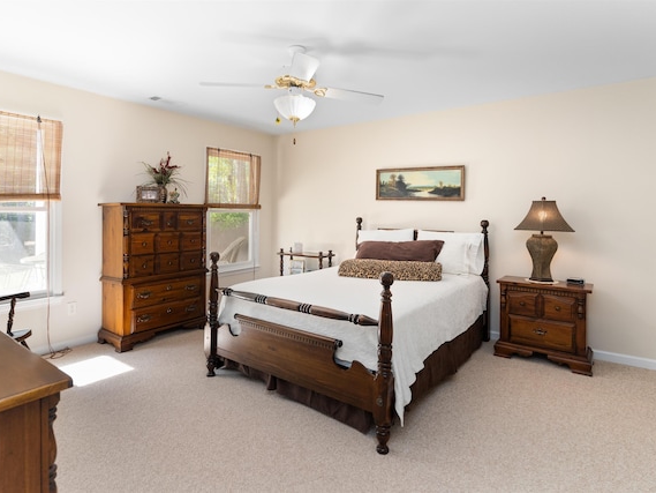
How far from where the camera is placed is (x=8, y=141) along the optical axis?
3.35 meters

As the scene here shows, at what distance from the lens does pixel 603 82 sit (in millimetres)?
3382

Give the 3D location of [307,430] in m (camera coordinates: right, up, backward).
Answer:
(-0.13, -1.12, -2.42)

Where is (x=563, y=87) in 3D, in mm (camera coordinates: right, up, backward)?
(2119, 1432, -3514)

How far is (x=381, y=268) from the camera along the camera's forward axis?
3.69 metres

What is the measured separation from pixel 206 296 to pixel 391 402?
336 centimetres

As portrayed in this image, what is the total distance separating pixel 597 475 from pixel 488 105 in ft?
11.0

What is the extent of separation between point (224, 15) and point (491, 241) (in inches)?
125

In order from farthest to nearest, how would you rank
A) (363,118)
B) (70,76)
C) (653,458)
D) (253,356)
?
1. (363,118)
2. (70,76)
3. (253,356)
4. (653,458)

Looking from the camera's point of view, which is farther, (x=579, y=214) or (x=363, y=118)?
(x=363, y=118)

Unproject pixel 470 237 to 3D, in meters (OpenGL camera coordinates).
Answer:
(1.46, 0.09, -3.99)

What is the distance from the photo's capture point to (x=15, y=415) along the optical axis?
3.12 feet

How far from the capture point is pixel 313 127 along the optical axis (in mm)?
5220

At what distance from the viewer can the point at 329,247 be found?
5.29 metres

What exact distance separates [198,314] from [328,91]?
9.44 ft

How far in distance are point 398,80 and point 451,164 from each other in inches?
50.7

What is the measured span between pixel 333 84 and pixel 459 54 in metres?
1.12

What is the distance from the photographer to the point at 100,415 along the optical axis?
101 inches

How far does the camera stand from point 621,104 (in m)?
3.38

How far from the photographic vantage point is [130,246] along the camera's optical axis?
377cm

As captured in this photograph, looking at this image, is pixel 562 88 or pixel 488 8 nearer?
pixel 488 8

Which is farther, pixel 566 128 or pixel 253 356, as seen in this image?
pixel 566 128

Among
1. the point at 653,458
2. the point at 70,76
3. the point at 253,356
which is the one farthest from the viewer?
the point at 70,76
